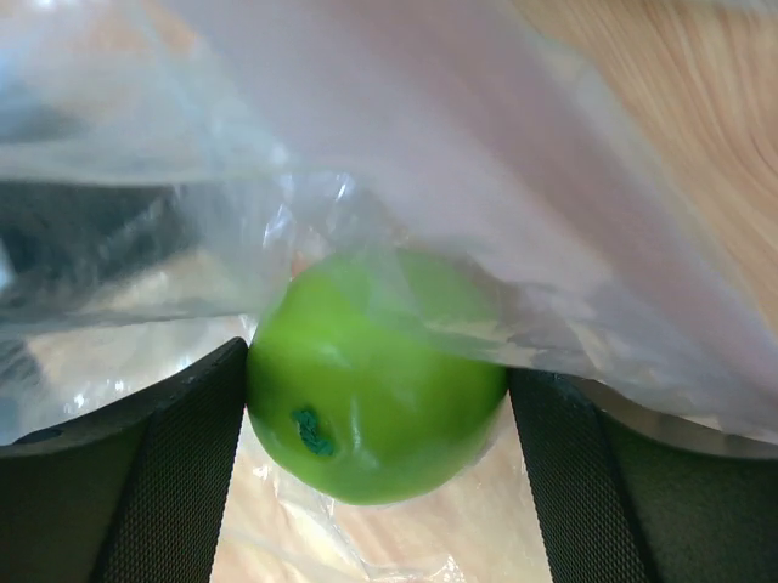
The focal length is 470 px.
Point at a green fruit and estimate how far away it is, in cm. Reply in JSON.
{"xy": [371, 395], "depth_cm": 11.0}
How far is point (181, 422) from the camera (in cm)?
9.8
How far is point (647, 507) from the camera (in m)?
0.07
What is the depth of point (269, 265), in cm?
20.7
